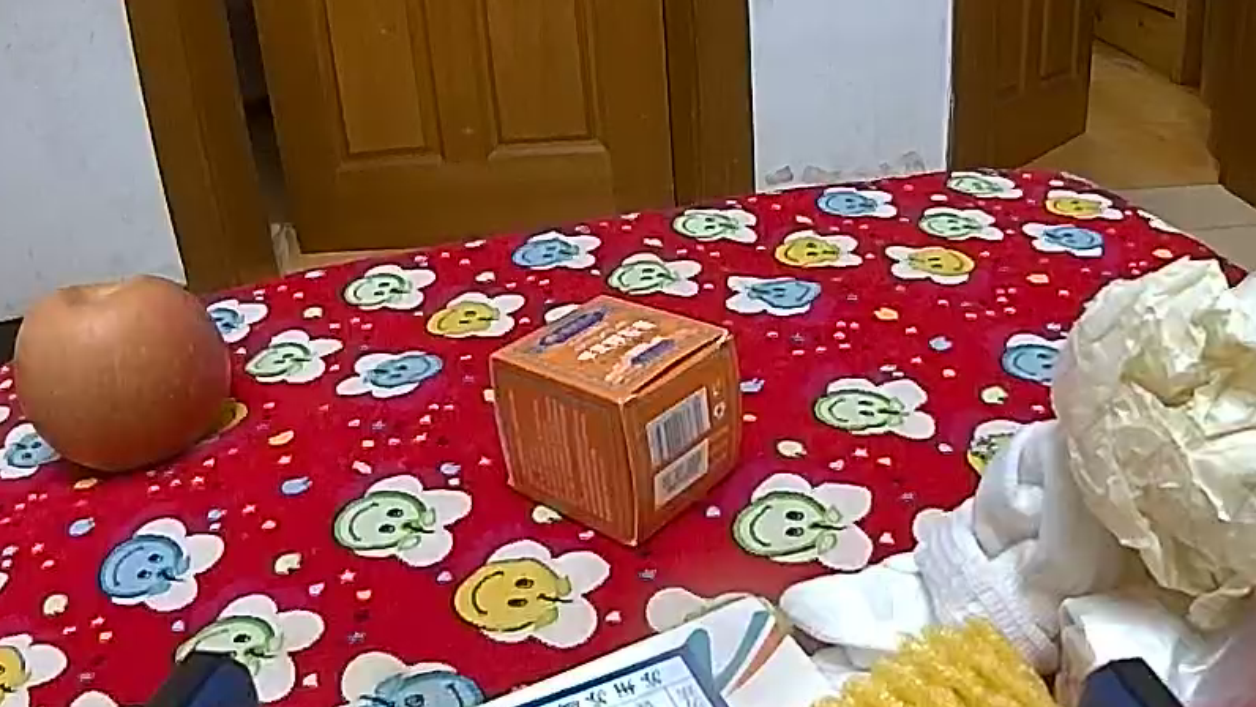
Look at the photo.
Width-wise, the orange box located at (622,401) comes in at 7 cm.
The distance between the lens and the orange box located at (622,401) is 23 cm.
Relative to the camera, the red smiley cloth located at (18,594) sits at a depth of 23 cm.
